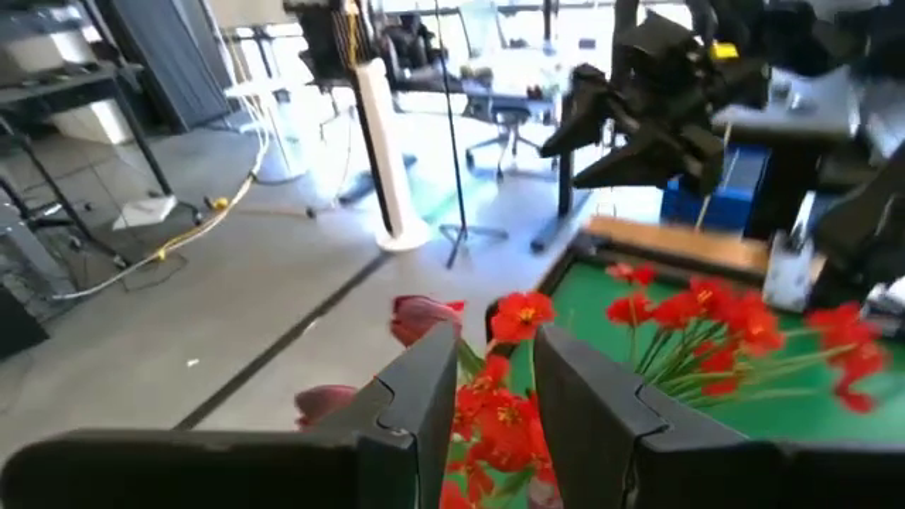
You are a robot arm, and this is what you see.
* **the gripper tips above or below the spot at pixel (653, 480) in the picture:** above
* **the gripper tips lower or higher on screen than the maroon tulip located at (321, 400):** higher
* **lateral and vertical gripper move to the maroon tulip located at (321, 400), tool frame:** left: 0.10 m, down: 0.13 m
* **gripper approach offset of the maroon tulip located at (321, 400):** 0.15 m
